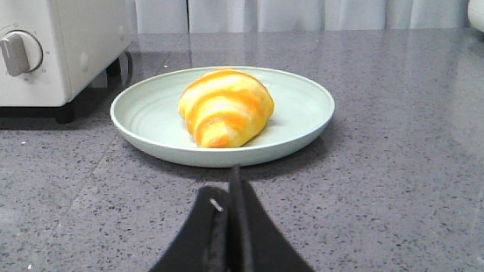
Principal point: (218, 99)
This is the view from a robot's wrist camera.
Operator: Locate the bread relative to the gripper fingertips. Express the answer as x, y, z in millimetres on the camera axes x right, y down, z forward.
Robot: [3, -26, 226]
